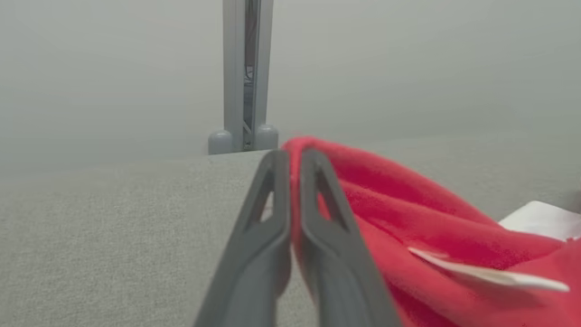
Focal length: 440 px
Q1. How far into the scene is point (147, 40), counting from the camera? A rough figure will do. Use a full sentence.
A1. The camera's distance to point (147, 40) comes out to 56 cm.

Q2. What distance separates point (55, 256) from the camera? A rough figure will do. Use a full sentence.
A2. The camera is separated from point (55, 256) by 29 cm.

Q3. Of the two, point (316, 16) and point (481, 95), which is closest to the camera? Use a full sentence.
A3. Weighing point (316, 16) against point (481, 95) for camera distance, the nearer is point (316, 16).

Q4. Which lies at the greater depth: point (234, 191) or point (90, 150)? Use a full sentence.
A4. Seen from the camera, of point (234, 191) and point (90, 150) the further one is point (90, 150).

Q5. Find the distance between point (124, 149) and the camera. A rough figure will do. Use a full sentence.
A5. Along the camera's viewing axis, point (124, 149) is 65 cm out.

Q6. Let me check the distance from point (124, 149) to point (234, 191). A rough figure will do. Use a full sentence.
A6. Measured point to point, point (124, 149) and point (234, 191) are 35 cm apart.

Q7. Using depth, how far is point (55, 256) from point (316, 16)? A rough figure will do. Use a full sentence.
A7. Measured in 3D, the distance from point (55, 256) to point (316, 16) is 46 cm.

